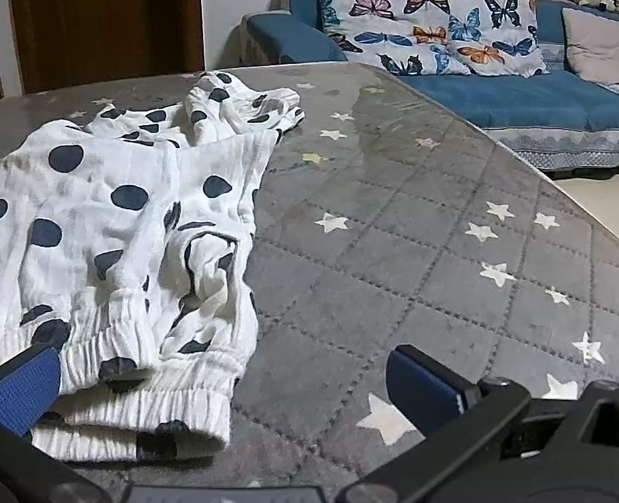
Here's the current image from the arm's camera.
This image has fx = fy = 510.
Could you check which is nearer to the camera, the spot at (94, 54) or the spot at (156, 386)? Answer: Looks like the spot at (156, 386).
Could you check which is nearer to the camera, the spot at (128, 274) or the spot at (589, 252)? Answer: Looks like the spot at (128, 274).
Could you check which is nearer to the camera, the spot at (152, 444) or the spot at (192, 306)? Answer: Looks like the spot at (152, 444).
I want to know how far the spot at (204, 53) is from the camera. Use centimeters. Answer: I'd estimate 229.0 centimetres.
